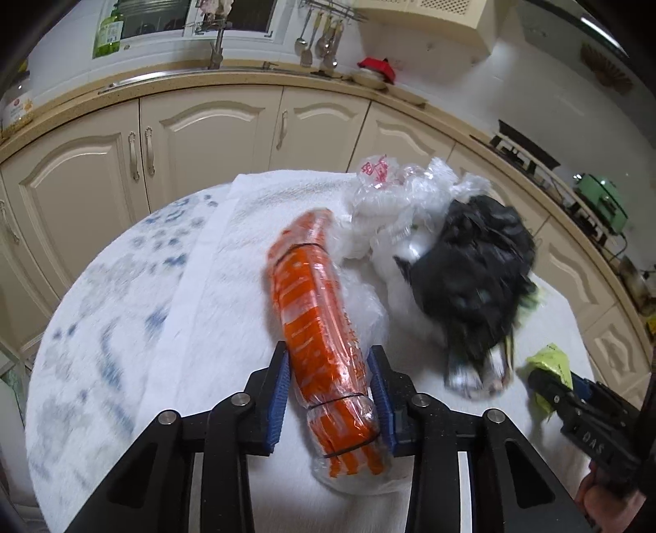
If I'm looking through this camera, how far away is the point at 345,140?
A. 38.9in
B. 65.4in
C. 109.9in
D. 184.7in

A. 38.9in

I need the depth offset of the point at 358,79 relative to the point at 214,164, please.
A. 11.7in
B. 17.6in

B. 17.6in

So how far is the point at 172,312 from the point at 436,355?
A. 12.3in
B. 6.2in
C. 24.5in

B. 6.2in

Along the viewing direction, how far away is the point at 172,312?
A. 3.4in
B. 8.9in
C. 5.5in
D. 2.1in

C. 5.5in

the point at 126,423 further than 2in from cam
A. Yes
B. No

A. Yes

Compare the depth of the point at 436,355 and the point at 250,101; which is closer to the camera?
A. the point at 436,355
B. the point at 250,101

A. the point at 436,355

